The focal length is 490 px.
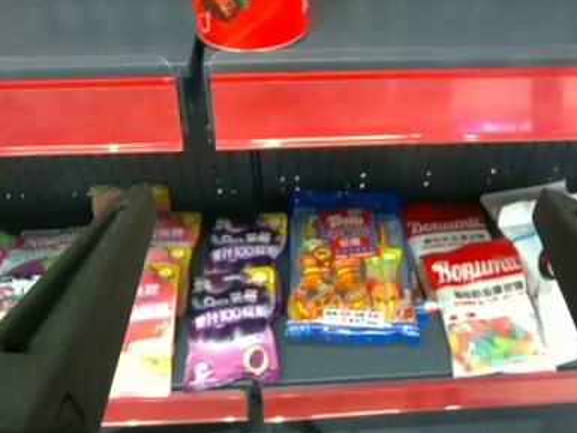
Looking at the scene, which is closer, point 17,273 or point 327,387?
point 327,387

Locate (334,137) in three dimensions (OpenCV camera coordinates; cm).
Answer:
(2.6, -4.2, 26.3)

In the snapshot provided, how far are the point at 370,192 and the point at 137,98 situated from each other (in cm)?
49.8

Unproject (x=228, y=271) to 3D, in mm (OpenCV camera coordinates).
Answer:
(-77, 74, 641)

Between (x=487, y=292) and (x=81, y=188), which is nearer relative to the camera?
(x=487, y=292)

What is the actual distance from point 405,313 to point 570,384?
21.6 centimetres

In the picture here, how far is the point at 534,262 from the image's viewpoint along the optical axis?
0.609 metres

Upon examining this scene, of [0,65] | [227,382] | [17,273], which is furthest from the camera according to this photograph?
[17,273]

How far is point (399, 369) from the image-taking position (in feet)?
1.829

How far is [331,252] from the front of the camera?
63.2 cm

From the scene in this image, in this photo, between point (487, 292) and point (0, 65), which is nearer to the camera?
point (0, 65)

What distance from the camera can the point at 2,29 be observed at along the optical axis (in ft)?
0.954

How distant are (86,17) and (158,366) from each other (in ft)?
1.293

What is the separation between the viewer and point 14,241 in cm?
71.0

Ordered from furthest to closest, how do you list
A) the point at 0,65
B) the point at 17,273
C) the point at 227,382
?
1. the point at 17,273
2. the point at 227,382
3. the point at 0,65

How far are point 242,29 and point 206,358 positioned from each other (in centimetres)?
40.9

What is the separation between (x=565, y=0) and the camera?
11.96 inches

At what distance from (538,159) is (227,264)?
48.2 centimetres

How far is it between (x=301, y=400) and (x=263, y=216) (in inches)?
10.22

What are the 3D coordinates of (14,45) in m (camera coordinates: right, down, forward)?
(-0.151, -0.094, 0.275)

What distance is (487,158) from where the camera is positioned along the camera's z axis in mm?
702

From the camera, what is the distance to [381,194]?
70.4 cm

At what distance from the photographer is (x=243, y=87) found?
25.6 cm
